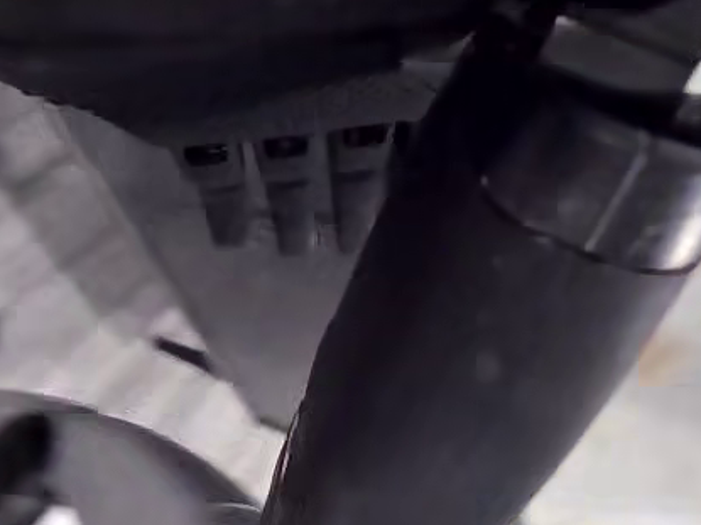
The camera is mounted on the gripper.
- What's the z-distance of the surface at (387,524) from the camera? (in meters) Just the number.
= 0.07
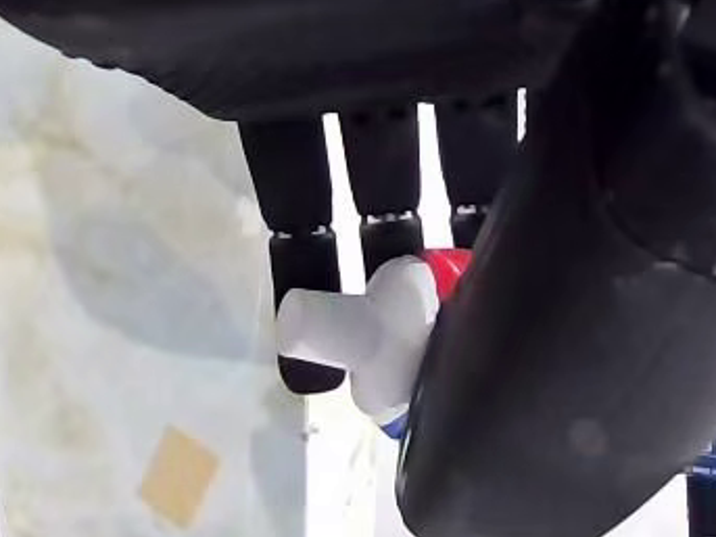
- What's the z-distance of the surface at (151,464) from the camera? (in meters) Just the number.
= 0.23
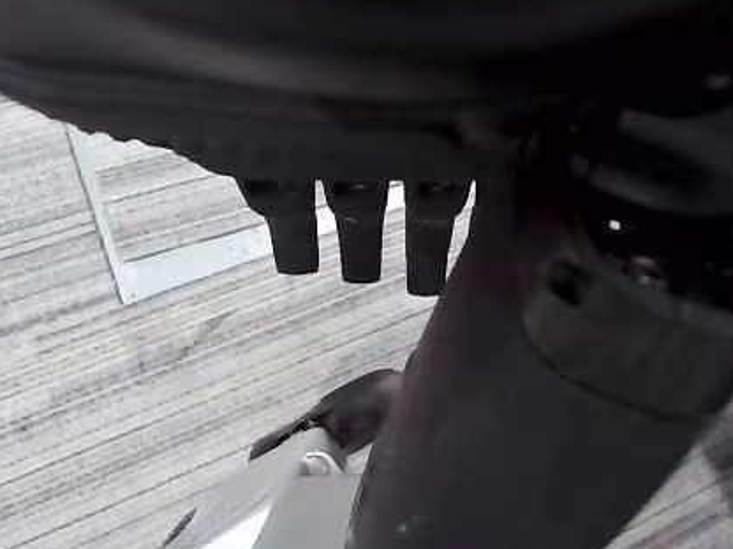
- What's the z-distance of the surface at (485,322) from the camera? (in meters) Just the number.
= 0.07
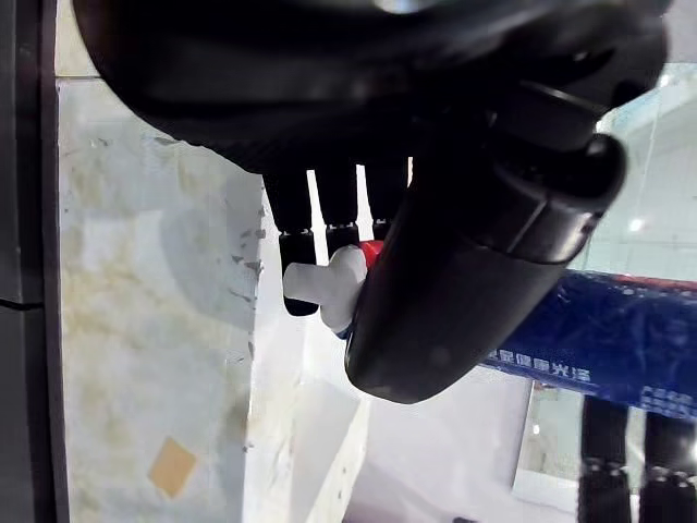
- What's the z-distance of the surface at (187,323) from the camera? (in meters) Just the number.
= 0.18
